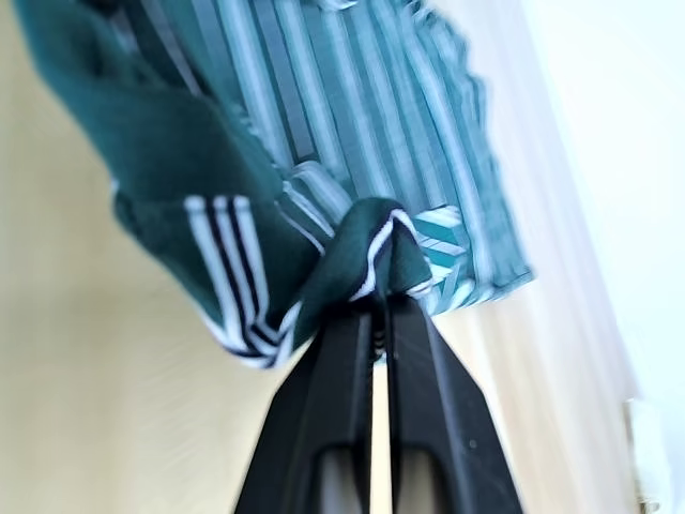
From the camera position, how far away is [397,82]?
0.251 m

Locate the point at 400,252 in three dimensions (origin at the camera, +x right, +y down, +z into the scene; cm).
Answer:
(1.3, -0.6, 8.7)

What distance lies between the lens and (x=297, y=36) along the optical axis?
19.4 centimetres

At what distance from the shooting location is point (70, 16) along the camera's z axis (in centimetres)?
12.9

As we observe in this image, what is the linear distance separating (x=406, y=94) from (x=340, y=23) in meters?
0.068

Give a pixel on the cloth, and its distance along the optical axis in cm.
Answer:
(376, 251), 8.2 cm

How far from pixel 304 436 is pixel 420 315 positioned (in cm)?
3.4

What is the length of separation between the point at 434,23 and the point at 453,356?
1.150ft

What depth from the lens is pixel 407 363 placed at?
0.064 m

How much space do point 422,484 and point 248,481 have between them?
0.028m

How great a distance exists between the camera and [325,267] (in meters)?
0.076

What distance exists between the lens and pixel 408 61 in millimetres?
265

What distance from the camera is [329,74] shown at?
0.207m

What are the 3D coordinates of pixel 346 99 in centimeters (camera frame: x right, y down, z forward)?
(-0.4, -11.6, 21.4)

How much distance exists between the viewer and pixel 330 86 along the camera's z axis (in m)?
0.206
